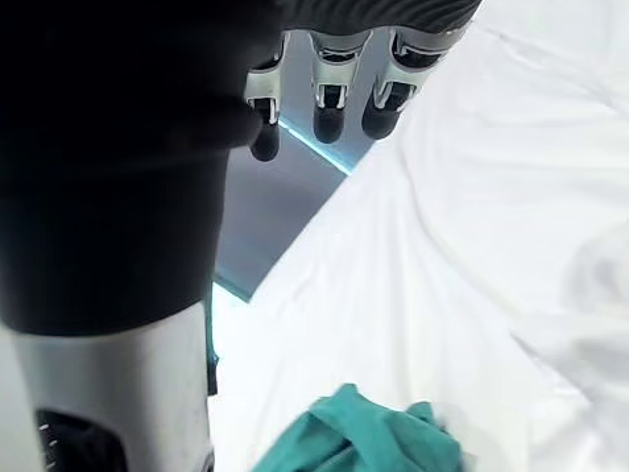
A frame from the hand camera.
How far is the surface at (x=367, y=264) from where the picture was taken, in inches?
About 26.0 inches from the camera.
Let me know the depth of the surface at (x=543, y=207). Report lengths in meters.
It's roughly 0.314 meters from the lens.
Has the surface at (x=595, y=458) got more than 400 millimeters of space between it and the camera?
No
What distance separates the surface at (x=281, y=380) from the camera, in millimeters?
It's about 765 millimeters away.
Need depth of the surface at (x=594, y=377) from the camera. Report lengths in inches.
It's about 8.4 inches away.
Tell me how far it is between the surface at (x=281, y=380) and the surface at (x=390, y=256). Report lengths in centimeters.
The distance is about 35.6 centimeters.
